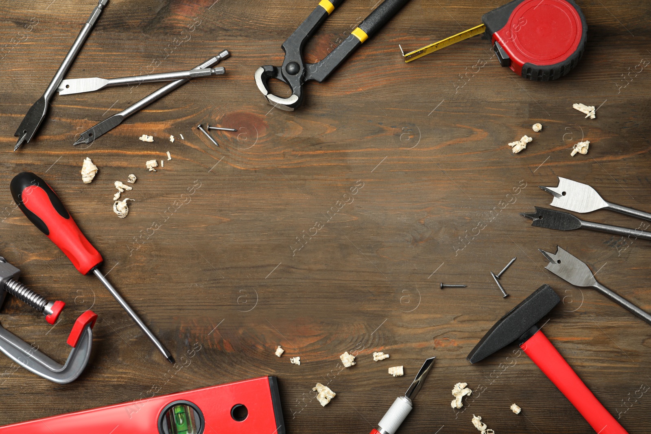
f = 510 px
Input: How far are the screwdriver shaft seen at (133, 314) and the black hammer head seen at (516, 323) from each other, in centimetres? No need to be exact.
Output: Just about 31 centimetres.
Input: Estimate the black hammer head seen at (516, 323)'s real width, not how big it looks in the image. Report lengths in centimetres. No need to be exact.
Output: Somewhere near 2 centimetres.
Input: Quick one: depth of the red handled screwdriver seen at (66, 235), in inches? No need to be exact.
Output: Maybe 17 inches.
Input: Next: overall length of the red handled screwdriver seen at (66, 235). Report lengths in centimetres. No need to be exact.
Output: Around 20 centimetres, longest side.
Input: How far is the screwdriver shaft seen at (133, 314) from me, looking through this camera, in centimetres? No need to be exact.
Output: Looks like 43 centimetres.
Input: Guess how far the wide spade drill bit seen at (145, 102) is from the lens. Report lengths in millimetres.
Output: The camera is 451 millimetres from the wide spade drill bit seen at (145, 102).
